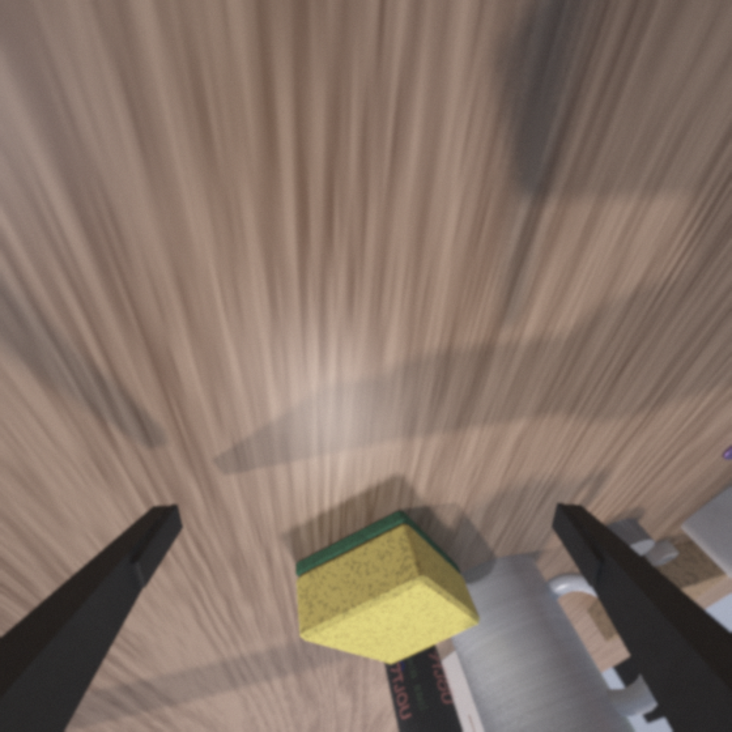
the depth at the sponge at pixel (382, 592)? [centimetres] It's 13.9 cm away.
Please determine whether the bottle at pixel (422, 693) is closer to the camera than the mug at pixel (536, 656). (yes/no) No
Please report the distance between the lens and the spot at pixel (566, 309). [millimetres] It's 111 mm away.
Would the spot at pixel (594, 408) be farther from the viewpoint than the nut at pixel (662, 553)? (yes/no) No
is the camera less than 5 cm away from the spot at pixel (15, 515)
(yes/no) No
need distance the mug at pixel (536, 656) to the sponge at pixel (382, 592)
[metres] roughly 0.115 m
